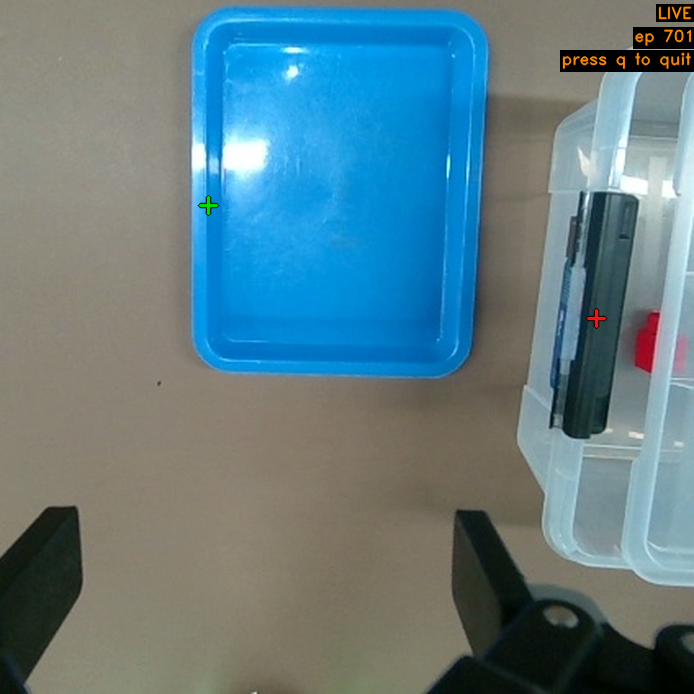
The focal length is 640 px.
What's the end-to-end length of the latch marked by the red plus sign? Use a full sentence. The physical length of the latch marked by the red plus sign comes to roughly 17.8 cm.
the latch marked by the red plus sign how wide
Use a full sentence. The real width of the latch marked by the red plus sign is roughly 4.8 cm.
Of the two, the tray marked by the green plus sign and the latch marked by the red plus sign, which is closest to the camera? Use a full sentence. Measured from the camera, the closer of the tray marked by the green plus sign and the latch marked by the red plus sign is the latch.
